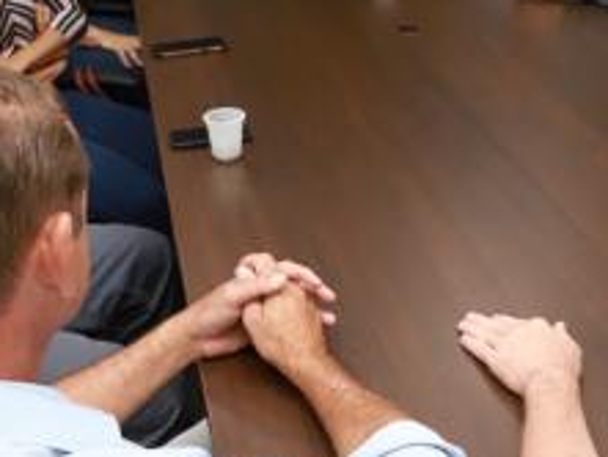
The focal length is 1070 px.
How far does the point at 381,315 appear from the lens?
138 centimetres

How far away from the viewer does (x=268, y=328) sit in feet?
4.30

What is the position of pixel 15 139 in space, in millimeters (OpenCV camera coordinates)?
(-255, -81, 985)

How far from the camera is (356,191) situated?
170 centimetres

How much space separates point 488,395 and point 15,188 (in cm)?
58

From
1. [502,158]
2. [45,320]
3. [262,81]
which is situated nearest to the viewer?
[45,320]

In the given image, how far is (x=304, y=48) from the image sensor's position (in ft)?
7.67

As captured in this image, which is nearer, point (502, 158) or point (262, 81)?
point (502, 158)

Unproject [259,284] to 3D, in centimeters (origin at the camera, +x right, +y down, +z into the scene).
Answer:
(-5, 7, 136)

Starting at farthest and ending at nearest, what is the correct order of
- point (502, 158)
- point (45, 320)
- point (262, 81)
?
1. point (262, 81)
2. point (502, 158)
3. point (45, 320)

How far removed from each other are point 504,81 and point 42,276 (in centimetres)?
132

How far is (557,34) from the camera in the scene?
94.7 inches

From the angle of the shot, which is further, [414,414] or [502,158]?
[502,158]

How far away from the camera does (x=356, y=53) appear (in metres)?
2.30

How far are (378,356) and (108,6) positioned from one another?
247cm

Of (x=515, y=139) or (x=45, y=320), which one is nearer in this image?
(x=45, y=320)

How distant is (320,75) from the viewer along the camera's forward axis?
2.18 metres

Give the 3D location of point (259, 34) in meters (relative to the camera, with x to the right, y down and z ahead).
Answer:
(-0.10, -0.44, 2.44)

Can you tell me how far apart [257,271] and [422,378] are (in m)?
0.27

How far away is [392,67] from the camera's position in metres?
2.22

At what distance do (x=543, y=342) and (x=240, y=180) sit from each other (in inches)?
26.1

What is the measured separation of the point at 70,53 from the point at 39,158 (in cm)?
210

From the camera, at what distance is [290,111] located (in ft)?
6.60
